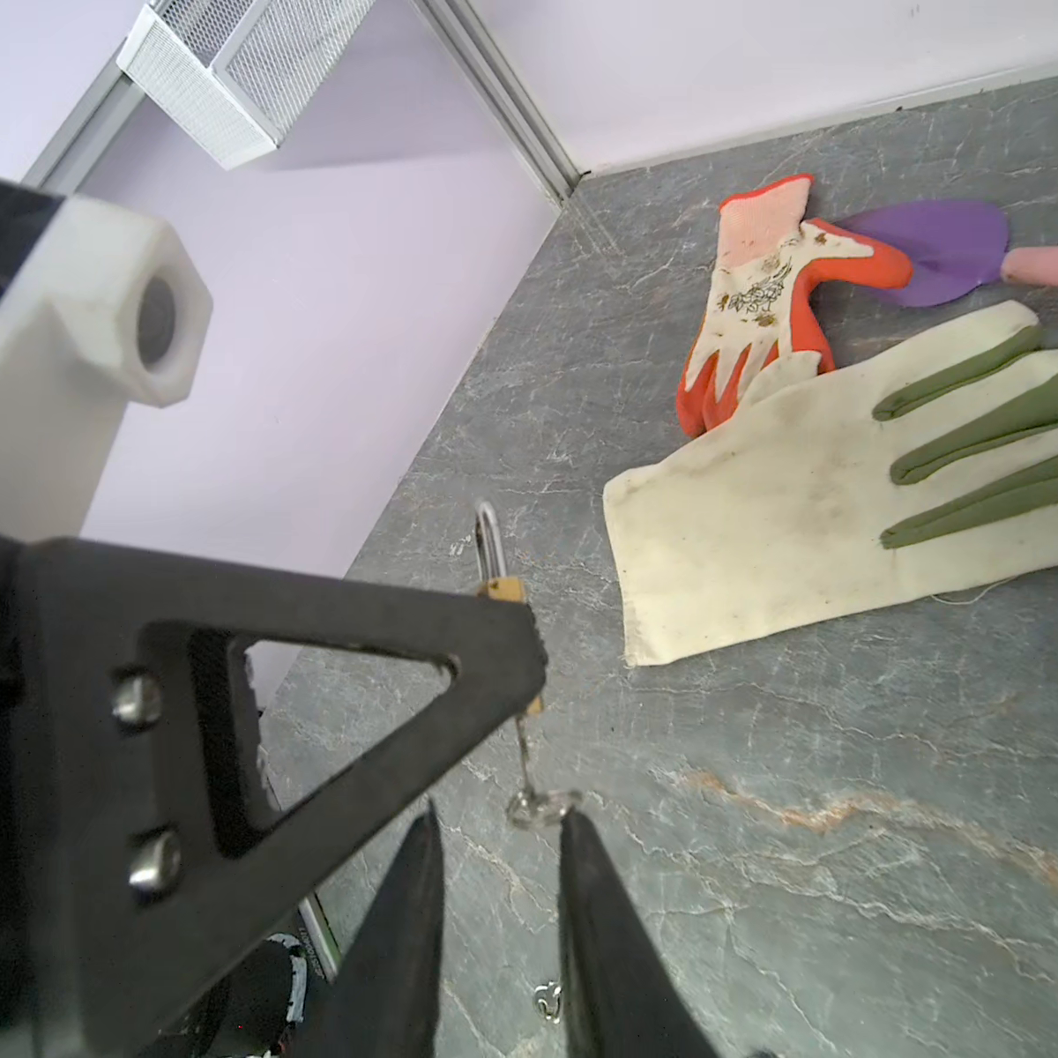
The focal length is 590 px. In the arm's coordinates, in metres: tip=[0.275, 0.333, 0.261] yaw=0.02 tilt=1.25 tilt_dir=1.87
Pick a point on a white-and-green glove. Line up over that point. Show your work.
White-and-green glove: at (834, 512)
Where the gripper would land: (884, 945)
Error right in the picture ≈ 0.048 m (measured in the arm's xy plane; from this camera angle, the point appears left of the landing spot)
Error up in the picture ≈ 0.182 m
Picture right, in the arm's axes = (cos(yaw), sin(yaw)) = (cos(0.02), sin(0.02)) = (1.000, 0.020)
Picture up, in the arm's axes = (-sin(yaw), cos(yaw)) = (-0.020, 1.000)
Move = error right · picture right + error up · picture up = 0.048 · (1.000, 0.020) + 0.182 · (-0.020, 1.000) = (0.044, 0.183) m
New position = tip + move = (0.275, 0.333) + (0.044, 0.183) = (0.319, 0.516) m
Length of the move = √(0.044² + 0.183²) = 0.188 m
Lined up before the move (within 0.02 m)? 0.188 ≥ 0.02, so no
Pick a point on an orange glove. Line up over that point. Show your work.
Orange glove: at (761, 294)
Where the gripper would land: (884, 945)
Error right in the picture ≈ 0.061 m (measured in the arm's xy plane; from this camera angle, the point appears left of the landing spot)
Error up in the picture ≈ 0.350 m
Picture right, in the arm's axes = (cos(yaw), sin(yaw)) = (cos(0.02), sin(0.02)) = (1.000, 0.020)
Picture up, in the arm's axes = (-sin(yaw), cos(yaw)) = (-0.020, 1.000)
Move = error right · picture right + error up · picture up = 0.061 · (1.000, 0.020) + 0.350 · (-0.020, 1.000) = (0.054, 0.351) m
New position = tip + move = (0.275, 0.333) + (0.054, 0.351) = (0.329, 0.684) m
Length of the move = √(0.054² + 0.351²) = 0.355 m
Lined up before the move (within 0.02 m)? 0.355 ≥ 0.02, so no
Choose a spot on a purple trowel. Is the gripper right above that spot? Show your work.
Purple trowel: at (944, 252)
Where the gripper would land: (884, 945)
Error right in the picture ≈ 0.156 m
Error up in the picture ≈ 0.312 m
Picture right, in the arm's axes = (cos(yaw), sin(yaw)) = (cos(0.02), sin(0.02)) = (1.000, 0.020)
Picture up, in the arm's axes = (-sin(yaw), cos(yaw)) = (-0.020, 1.000)
Move = error right · picture right + error up · picture up = 0.156 · (1.000, 0.020) + 0.312 · (-0.020, 1.000) = (0.150, 0.315) m
New position = tip + move = (0.275, 0.333) + (0.150, 0.315) = (0.425, 0.648) m
Length of the move = √(0.150² + 0.315²) = 0.349 m
Lined up (within 0.02 m)? 0.349 ≥ 0.02, so no
